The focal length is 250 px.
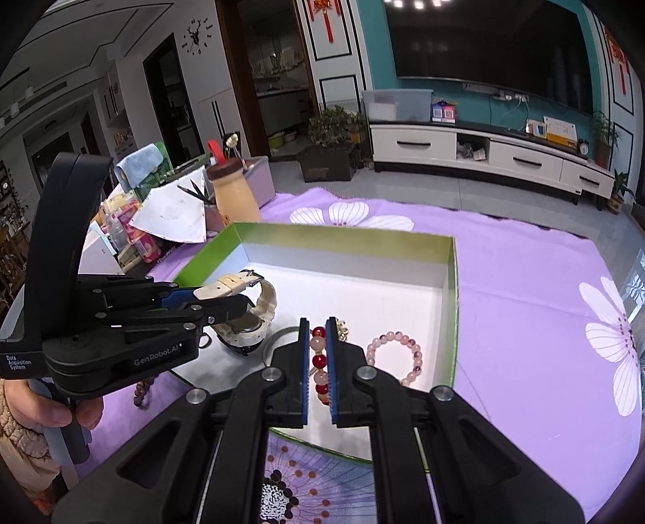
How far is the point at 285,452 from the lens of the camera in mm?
156

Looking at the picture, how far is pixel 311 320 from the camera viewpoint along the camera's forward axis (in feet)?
0.862

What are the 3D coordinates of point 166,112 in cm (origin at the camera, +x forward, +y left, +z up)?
(275.4, 234.1, 229.9)

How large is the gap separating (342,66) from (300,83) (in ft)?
7.150

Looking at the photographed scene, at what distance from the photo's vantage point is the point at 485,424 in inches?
1.93

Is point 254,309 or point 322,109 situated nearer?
point 254,309

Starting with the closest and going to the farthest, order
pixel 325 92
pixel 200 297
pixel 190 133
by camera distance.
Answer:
pixel 200 297 → pixel 325 92 → pixel 190 133

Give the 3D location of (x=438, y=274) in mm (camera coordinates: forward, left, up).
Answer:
(248, -131, -13)

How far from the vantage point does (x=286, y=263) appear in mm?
330

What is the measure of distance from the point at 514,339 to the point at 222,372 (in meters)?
0.304

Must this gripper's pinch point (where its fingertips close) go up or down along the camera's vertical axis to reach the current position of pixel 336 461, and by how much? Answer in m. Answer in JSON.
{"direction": "down", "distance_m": 0.117}

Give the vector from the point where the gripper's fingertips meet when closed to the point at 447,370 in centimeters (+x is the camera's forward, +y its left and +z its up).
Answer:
(0.4, -8.2, -3.3)

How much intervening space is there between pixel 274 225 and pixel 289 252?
0.132 ft

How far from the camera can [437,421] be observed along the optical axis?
0.055 m

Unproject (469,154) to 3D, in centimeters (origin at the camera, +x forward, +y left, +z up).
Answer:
(136.3, -104.2, 74.1)

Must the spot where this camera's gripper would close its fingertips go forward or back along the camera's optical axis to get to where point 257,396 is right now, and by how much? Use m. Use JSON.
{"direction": "back", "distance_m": 0.061}

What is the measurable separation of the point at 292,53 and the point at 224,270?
4.144m

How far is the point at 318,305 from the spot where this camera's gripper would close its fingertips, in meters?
0.148

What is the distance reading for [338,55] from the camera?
4.769 feet

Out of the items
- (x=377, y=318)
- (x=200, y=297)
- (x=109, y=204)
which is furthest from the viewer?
(x=109, y=204)

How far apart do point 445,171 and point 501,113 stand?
2.363ft

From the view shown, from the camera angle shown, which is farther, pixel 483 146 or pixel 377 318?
pixel 483 146

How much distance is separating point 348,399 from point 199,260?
0.853 feet

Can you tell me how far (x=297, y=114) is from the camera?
10.529 ft

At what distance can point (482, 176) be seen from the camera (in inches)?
54.50

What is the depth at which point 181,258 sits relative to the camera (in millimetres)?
416

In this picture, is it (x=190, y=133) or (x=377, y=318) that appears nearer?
(x=377, y=318)
